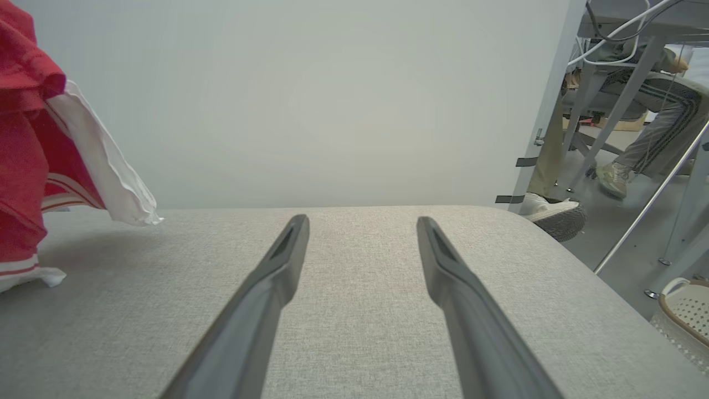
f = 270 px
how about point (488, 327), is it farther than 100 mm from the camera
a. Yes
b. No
b
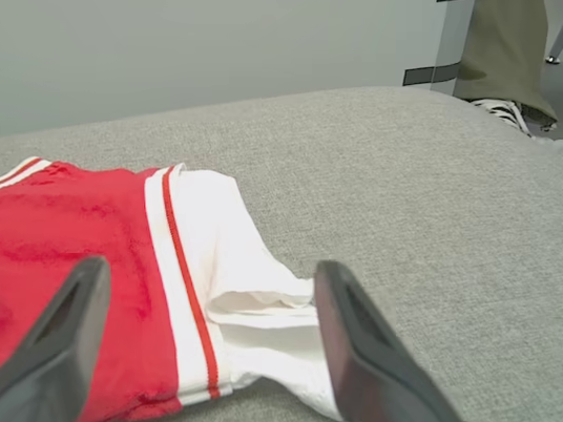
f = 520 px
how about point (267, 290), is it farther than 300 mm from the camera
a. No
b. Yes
a
